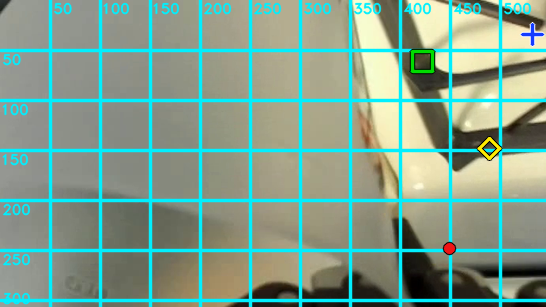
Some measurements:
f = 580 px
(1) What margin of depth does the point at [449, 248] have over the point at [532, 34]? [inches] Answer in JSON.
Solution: {"value_in": 5.5}
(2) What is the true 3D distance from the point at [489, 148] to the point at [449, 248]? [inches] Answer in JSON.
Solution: {"value_in": 4.3}
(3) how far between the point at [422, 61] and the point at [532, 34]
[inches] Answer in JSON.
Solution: {"value_in": 2.9}
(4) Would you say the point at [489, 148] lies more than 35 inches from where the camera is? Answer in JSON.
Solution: {"value": false}
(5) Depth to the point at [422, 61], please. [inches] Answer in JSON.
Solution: {"value_in": 16.1}
